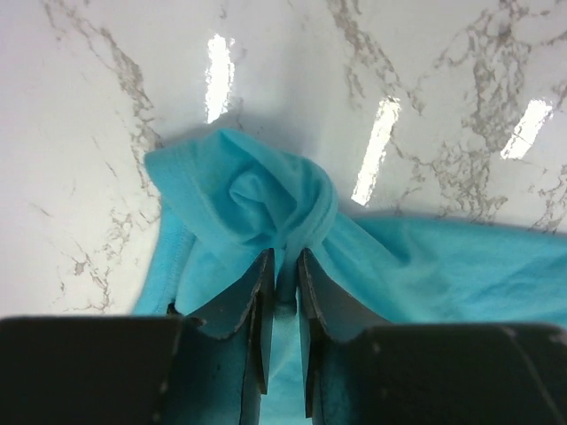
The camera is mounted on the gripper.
Quick one: depth of the spot at (255,217) (millimetres)?
Answer:
166
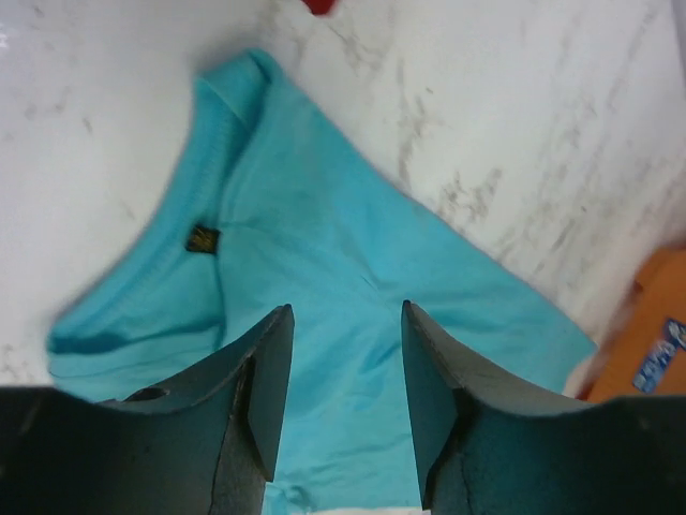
Quick one: depth of the spot at (475,487) (millimetres)?
Answer:
66
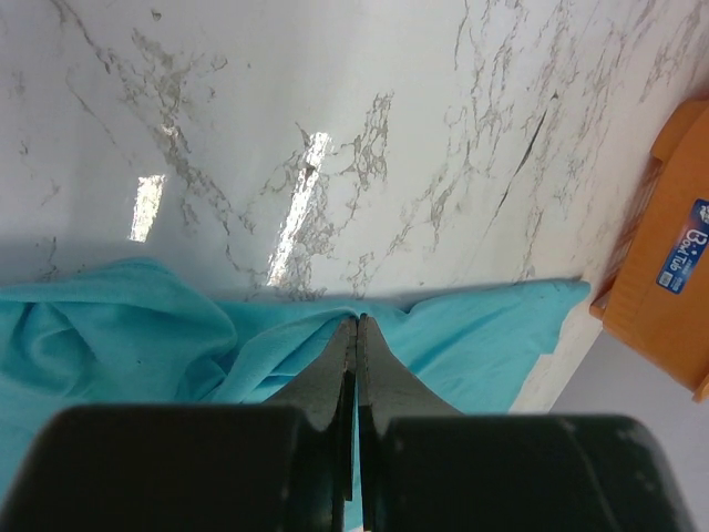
Quick one: depth of the spot at (308,227) (millimetres)?
Answer:
231
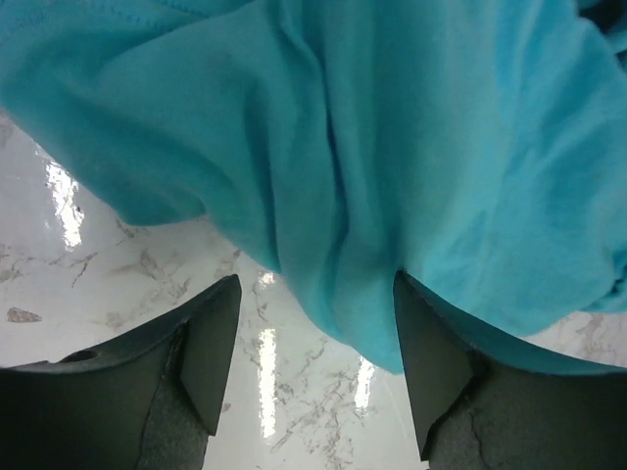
Quick one: depth of the spot at (598,82) (millimetres)?
Answer:
163
